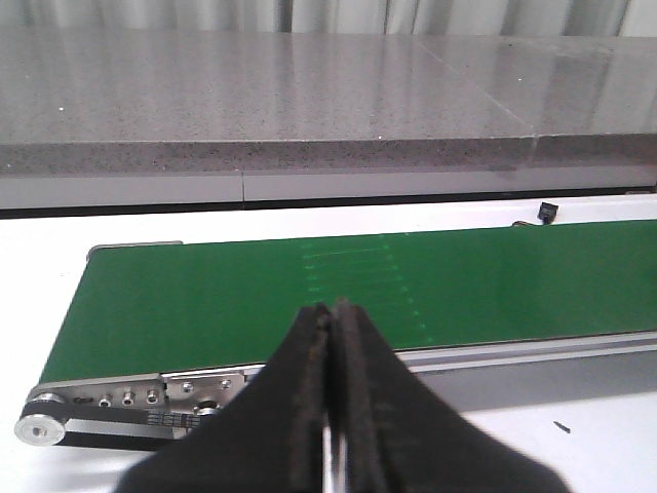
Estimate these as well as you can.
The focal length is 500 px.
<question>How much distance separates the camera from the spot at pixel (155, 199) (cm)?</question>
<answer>63.0 cm.</answer>
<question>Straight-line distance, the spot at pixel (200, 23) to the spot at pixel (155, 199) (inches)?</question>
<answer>24.6 in.</answer>
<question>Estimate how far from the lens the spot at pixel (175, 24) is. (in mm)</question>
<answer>1095 mm.</answer>
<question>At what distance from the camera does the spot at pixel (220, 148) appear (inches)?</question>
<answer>23.4 in.</answer>
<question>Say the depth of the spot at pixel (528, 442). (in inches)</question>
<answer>15.0 in.</answer>
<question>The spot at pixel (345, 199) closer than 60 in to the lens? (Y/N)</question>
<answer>Y.</answer>
